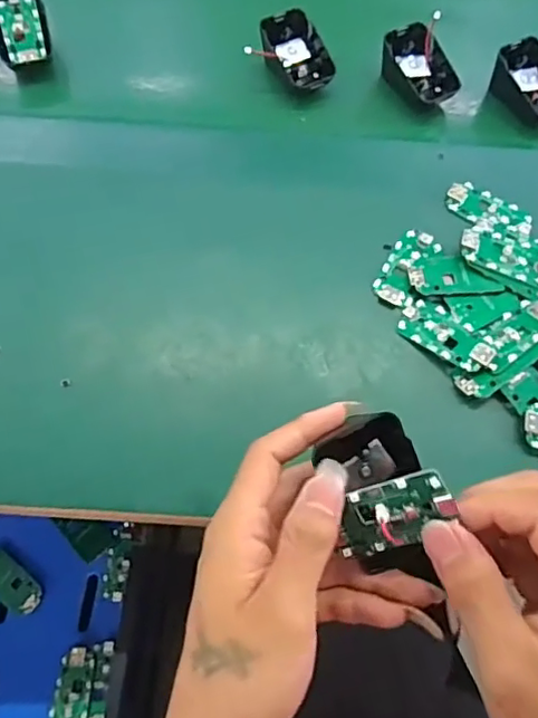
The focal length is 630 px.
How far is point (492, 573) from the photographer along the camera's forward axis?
256 mm

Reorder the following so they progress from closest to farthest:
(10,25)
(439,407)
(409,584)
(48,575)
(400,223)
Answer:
(409,584) → (439,407) → (400,223) → (10,25) → (48,575)

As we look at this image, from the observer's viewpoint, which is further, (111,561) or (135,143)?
(111,561)

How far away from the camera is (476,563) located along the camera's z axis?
257 mm

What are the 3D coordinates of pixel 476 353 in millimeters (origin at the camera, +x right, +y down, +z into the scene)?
(132, -4, 399)

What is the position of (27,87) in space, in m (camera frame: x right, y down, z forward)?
(-0.203, -0.229, 0.520)

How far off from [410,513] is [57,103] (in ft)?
1.484

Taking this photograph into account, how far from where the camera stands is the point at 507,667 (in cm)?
24.4

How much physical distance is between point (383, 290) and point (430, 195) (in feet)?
0.305

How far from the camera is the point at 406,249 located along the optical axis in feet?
1.455

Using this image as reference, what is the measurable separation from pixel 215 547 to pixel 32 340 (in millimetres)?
216

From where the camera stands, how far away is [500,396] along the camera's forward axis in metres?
0.401

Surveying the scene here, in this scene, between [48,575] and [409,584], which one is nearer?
[409,584]

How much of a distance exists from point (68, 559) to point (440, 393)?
361mm

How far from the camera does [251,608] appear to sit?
0.250 meters

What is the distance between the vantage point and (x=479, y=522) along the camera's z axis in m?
0.259

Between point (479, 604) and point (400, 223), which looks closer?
point (479, 604)

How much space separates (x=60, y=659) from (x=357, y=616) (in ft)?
1.153

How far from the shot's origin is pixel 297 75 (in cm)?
51.0

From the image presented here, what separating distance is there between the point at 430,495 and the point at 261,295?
0.684ft

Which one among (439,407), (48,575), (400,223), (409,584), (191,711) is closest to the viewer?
(191,711)

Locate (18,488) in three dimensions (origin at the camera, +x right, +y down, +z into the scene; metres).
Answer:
(-0.146, 0.075, 0.378)

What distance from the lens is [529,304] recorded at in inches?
16.50
